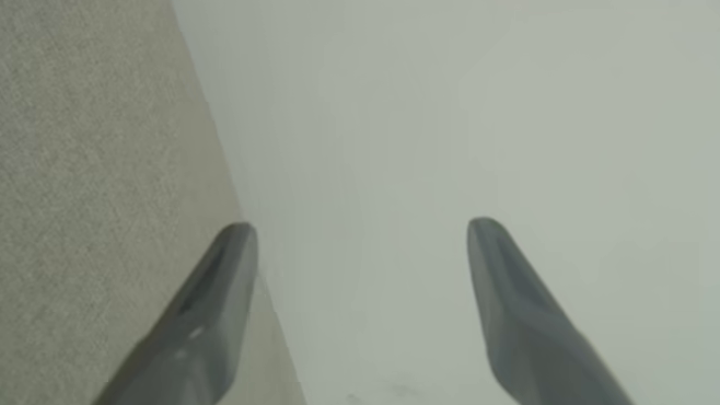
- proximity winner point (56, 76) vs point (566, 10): point (56, 76)
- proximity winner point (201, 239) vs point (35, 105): point (35, 105)
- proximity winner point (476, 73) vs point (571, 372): point (571, 372)
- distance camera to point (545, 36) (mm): 555
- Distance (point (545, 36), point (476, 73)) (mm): 81
